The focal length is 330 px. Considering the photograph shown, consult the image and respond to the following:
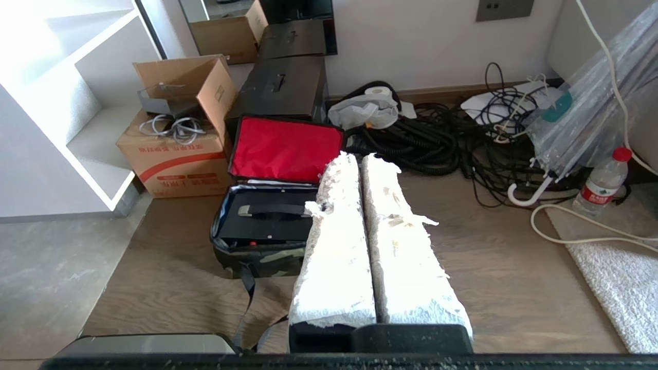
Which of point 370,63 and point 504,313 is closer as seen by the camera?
point 504,313

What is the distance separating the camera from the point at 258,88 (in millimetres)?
1048

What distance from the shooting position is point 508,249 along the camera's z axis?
0.840 metres

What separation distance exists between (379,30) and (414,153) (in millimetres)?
449

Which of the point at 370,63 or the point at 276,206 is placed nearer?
the point at 276,206

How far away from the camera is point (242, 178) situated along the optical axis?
2.960 feet

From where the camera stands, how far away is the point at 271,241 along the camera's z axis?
2.486ft

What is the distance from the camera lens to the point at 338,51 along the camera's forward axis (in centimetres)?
119.2

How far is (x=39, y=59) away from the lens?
0.829 metres

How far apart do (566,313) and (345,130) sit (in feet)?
2.616

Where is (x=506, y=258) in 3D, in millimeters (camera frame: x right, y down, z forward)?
(436, 176, 822)

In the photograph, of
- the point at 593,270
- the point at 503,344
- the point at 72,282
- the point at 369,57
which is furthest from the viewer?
the point at 369,57

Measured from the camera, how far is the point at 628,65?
0.684 meters

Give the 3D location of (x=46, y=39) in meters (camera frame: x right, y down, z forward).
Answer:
(-0.796, -0.414, 0.928)

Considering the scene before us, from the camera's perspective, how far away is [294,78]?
42.22 inches

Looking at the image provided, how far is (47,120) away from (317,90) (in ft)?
2.989

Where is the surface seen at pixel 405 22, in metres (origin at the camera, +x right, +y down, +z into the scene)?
(0.254, -0.558, 1.122)

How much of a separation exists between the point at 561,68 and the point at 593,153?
19.47 inches

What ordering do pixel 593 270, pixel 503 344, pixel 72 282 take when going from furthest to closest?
pixel 72 282, pixel 593 270, pixel 503 344

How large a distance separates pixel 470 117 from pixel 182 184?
3.232ft

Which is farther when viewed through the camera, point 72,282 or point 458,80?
point 458,80

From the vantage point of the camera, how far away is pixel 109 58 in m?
1.202

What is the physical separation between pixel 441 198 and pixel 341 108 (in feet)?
1.499
